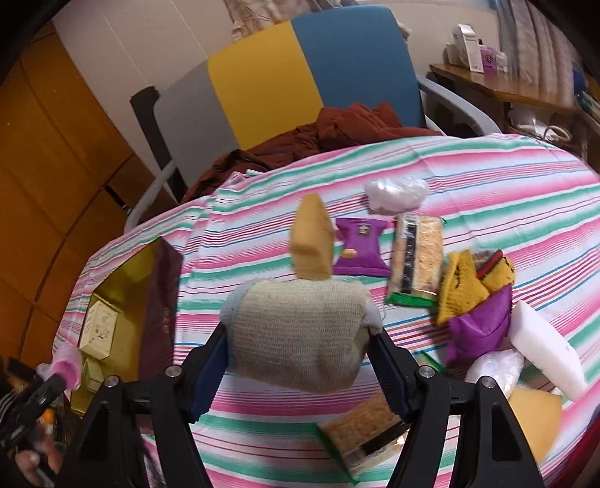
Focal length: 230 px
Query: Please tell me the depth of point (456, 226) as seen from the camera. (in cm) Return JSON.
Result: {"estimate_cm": 20.8}
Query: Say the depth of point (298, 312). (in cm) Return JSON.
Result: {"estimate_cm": 9.7}
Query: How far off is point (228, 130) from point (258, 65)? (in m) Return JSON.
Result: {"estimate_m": 0.299}
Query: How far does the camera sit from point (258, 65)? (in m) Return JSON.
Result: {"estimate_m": 0.601}
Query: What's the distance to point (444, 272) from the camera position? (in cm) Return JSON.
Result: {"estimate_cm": 17.3}
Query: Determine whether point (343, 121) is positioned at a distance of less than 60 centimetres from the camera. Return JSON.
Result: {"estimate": true}
